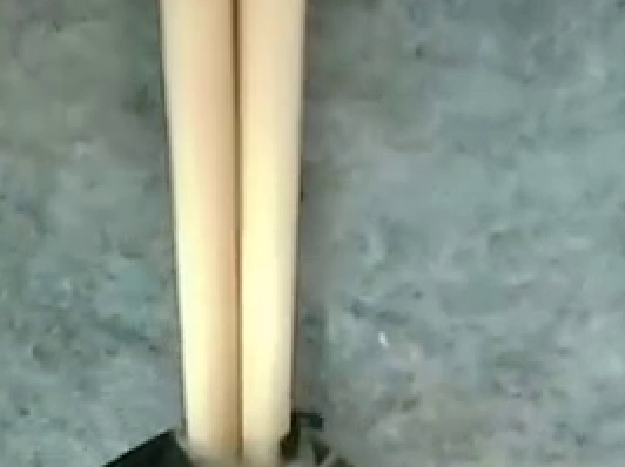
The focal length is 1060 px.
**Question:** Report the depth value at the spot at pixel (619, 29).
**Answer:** 92 mm

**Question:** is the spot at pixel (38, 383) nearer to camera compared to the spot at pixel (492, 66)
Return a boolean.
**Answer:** false

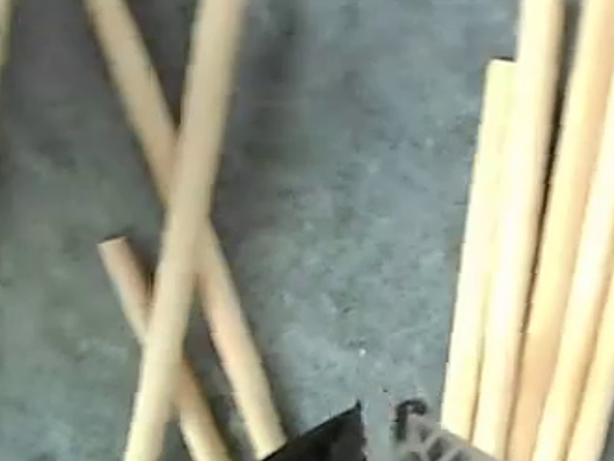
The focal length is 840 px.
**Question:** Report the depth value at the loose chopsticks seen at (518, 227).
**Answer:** 129 mm

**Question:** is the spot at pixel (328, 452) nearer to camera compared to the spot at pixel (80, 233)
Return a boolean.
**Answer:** true

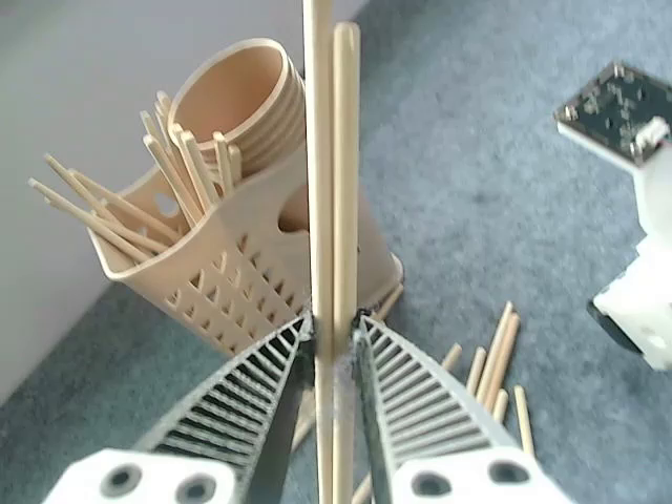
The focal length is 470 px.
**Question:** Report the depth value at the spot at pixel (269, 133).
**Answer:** 233 mm

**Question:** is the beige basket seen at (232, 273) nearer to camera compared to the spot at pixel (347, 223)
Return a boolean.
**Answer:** false

